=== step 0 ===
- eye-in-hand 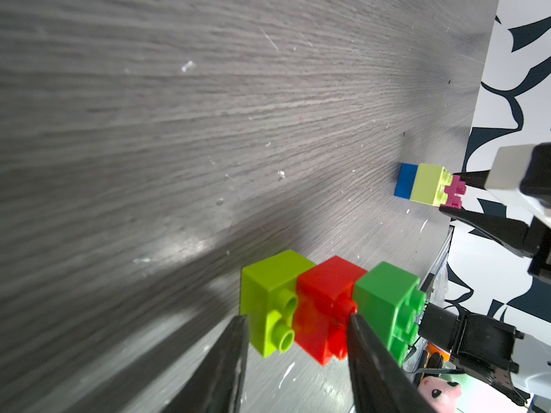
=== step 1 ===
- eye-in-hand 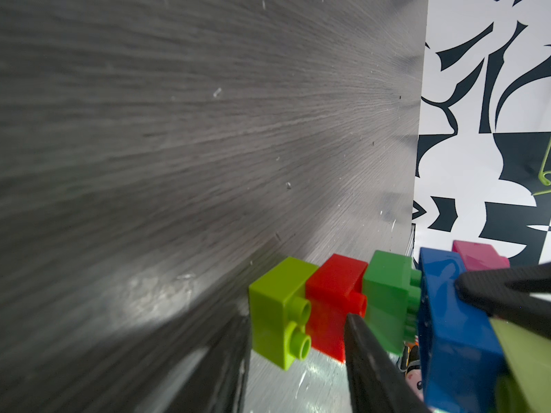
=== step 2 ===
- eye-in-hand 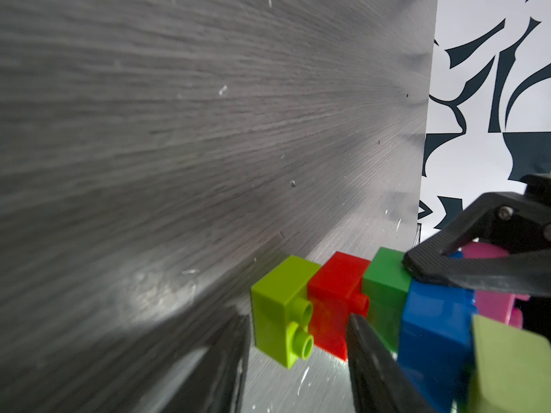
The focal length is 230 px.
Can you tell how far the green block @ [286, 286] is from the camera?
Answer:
That's 9.7 centimeters.
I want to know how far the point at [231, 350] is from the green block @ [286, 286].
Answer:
I get 3.0 centimeters.
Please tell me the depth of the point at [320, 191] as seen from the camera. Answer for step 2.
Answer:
It's 13.9 centimeters away.
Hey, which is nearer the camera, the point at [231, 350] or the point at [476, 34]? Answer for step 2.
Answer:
The point at [231, 350] is nearer.
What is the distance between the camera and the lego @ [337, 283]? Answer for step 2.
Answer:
I'd estimate 9.6 centimeters.
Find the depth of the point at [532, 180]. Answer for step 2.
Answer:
It's 12.1 centimeters away.
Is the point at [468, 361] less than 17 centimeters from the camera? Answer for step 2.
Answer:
yes
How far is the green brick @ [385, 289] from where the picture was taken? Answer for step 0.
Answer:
The depth is 9.4 centimeters.
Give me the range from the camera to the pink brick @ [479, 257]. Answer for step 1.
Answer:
The camera is 10.6 centimeters from the pink brick @ [479, 257].
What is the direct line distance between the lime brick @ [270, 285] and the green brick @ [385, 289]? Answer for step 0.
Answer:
I'd say 4.7 centimeters.
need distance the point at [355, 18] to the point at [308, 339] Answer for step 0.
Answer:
Somewhere around 14.6 centimeters.
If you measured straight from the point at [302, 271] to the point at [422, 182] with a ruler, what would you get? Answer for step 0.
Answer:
roughly 15.8 centimeters
